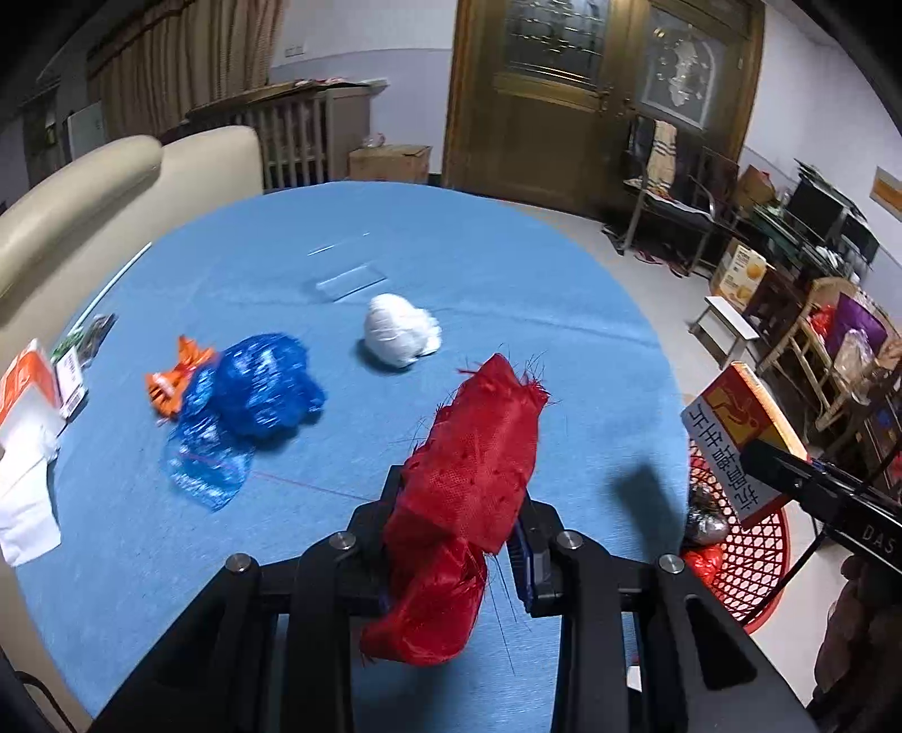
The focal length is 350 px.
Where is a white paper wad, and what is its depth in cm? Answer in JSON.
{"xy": [401, 333], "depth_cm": 26.0}
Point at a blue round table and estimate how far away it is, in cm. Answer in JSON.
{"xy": [508, 271], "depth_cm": 40.1}
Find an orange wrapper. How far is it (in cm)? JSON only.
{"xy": [175, 384], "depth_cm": 22.6}
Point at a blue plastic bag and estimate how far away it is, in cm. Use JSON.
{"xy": [248, 401], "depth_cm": 19.1}
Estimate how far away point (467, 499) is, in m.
0.08
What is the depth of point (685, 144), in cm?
157.5
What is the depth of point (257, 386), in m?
0.19
